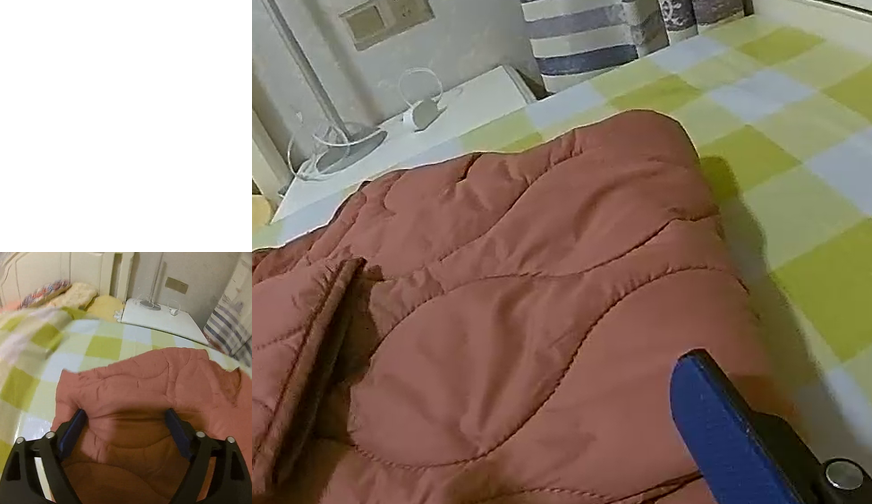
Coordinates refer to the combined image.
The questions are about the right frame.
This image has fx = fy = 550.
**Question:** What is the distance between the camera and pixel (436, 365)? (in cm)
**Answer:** ~18.9 centimeters

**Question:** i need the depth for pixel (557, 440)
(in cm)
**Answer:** ~15.3 centimeters

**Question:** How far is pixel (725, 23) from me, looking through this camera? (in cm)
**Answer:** ~46.2 centimeters

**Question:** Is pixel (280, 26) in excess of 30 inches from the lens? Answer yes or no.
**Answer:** yes

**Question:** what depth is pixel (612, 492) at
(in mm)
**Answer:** ~138 millimeters

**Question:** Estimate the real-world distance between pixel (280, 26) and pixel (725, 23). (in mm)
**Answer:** ~908 millimeters

